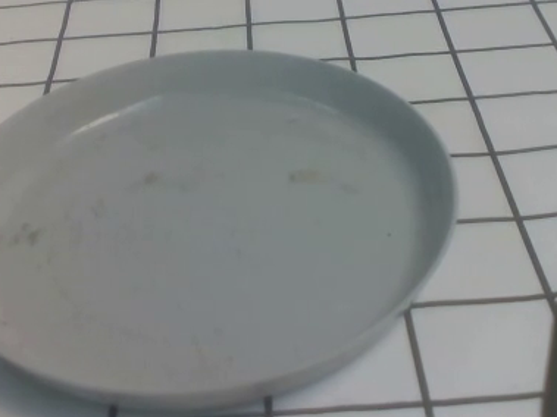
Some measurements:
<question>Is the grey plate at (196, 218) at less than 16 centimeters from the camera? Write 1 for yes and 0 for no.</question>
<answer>0</answer>
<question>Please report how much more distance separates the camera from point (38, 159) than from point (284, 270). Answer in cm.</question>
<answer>Roughly 5.5 centimeters.</answer>
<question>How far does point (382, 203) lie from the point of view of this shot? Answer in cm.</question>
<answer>Point (382, 203) sits about 33.7 centimeters away.</answer>
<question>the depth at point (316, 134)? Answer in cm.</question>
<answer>It's about 37.3 centimeters away.</answer>
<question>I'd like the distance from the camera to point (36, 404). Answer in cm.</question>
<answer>That's 27.8 centimeters.</answer>
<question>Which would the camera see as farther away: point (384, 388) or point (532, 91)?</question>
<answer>It would be point (532, 91).</answer>
